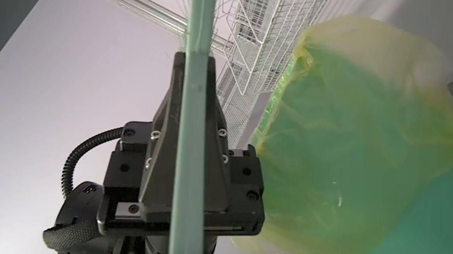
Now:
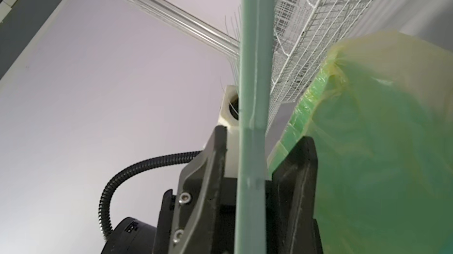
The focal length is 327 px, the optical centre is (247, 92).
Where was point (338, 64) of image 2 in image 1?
[306, 46]
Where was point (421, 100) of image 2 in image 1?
[381, 76]
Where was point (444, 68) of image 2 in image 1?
[402, 47]
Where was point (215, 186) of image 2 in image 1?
moved
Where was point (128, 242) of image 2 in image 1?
moved
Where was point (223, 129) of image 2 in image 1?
moved
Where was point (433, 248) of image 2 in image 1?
[395, 213]
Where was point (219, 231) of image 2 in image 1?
moved
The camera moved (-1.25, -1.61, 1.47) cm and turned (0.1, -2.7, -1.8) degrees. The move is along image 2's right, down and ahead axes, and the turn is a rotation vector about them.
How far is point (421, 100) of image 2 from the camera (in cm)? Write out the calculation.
In image 1: (381, 76)
Lens distortion: small
Without the rotation = (381, 76) rotated by (-0.1, 2.7, 1.8) degrees = (400, 81)
Disparity in x = 400 - 421 = -21 px
Pixels from centre = 400 - 247 = 153 px
Depth = (focal length * move right - pixels from centre * move ahead) / disparity = (327 * (-1.25) - 153 * 1.47) / (-21) = (-408.75 - 224.91) / (-21) = -633.66 / (-21) = 30.2 cm
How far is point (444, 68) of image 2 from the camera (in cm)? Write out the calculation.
In image 1: (402, 47)
Lens distortion: small
Without the rotation = (402, 47) rotated by (-0.1, 2.7, 1.8) degrees = (423, 52)
Disparity in x = 423 - 444 = -21 px
Pixels from centre = 423 - 247 = 176 px
Depth = (focal length * move right - pixels from centre * move ahead) / disparity = (327 * (-1.25) - 176 * 1.47) / (-21) = (-408.75 - 258.72) / (-21) = -667.47 / (-21) = 31.8 cm
